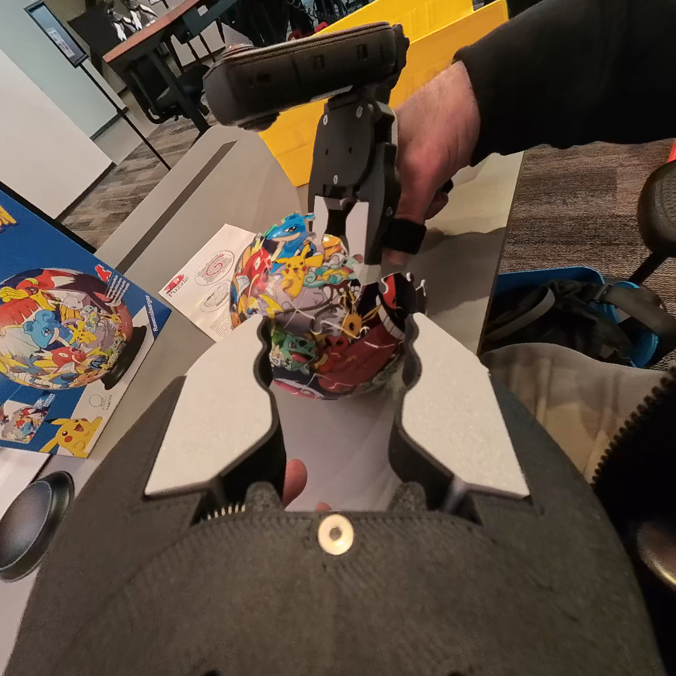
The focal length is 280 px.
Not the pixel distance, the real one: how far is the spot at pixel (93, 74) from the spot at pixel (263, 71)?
719.1 cm
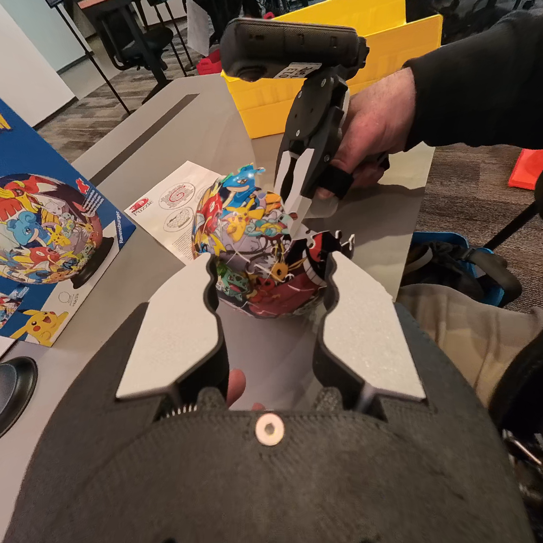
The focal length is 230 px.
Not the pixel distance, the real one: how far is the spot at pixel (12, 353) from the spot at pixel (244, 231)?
36.8 cm
